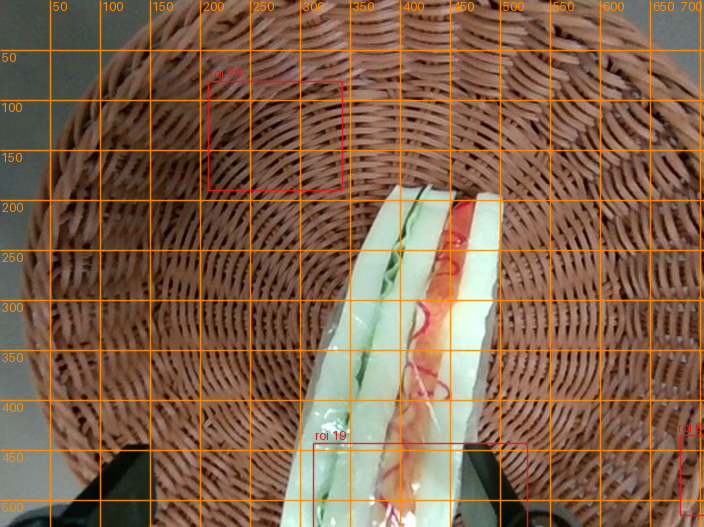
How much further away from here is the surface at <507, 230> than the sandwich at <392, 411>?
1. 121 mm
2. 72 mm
2
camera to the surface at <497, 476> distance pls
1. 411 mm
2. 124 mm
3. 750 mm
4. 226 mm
2
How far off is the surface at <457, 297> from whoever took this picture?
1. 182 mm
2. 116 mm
1
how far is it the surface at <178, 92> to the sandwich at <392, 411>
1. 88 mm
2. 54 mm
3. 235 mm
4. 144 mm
4
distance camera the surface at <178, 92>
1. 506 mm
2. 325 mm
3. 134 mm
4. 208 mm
4
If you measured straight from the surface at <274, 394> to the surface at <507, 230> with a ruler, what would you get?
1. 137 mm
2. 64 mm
1
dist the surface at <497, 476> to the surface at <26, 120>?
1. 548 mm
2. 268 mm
2
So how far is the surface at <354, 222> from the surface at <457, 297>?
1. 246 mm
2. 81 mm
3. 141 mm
2
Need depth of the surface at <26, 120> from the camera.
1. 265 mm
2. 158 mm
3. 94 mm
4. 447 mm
1
